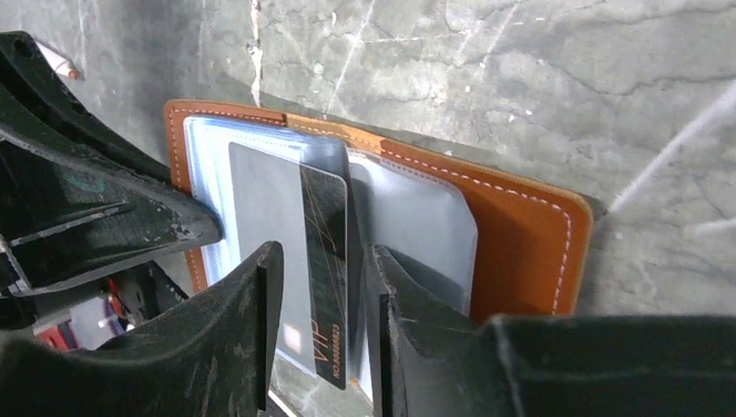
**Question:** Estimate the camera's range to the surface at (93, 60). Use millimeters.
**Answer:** 287 mm, roughly.

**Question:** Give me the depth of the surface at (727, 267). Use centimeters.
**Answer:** The depth is 9.2 cm.

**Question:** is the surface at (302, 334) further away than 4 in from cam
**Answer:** yes

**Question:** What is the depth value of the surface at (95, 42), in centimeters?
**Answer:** The camera is 27.4 cm from the surface at (95, 42).

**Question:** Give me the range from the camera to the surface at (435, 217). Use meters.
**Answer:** Roughly 0.124 m.

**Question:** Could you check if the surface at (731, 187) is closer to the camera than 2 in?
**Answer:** no

